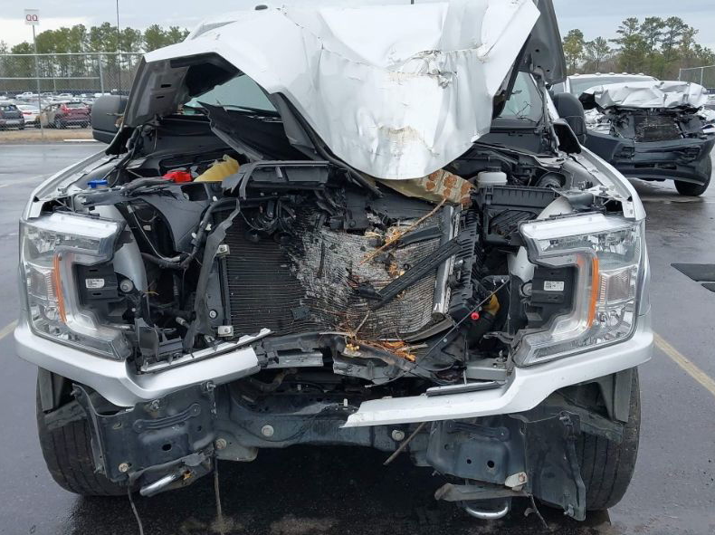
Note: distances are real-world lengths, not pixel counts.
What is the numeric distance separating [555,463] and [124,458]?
1.54 metres

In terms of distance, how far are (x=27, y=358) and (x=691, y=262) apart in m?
6.72

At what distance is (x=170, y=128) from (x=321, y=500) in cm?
210

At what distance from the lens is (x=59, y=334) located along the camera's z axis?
270cm

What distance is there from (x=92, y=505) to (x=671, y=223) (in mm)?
8375

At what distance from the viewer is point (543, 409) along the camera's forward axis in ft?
8.56

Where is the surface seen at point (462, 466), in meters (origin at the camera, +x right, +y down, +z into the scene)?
(0.37, 0.70, 2.65)

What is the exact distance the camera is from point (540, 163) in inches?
144

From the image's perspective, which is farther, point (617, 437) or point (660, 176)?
point (660, 176)

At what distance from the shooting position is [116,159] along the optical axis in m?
4.05

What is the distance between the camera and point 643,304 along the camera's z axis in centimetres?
267

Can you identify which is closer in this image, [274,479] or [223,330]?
[223,330]

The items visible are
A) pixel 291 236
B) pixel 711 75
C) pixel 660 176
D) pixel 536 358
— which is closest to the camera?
pixel 536 358

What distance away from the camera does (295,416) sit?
9.15 feet

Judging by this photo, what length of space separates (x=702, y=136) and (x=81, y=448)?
10508mm

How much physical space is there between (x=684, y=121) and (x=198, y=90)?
30.8ft

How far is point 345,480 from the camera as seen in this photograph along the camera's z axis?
3.44 meters

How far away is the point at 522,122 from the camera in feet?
13.7

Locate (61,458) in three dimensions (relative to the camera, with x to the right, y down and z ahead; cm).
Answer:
(-122, 79, 305)

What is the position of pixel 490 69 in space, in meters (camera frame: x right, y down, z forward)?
(0.61, -0.92, 3.47)

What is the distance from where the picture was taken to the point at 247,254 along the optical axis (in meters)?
3.03

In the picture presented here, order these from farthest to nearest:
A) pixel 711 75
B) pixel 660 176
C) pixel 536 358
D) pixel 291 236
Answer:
pixel 711 75
pixel 660 176
pixel 291 236
pixel 536 358

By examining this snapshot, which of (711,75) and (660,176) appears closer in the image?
(660,176)
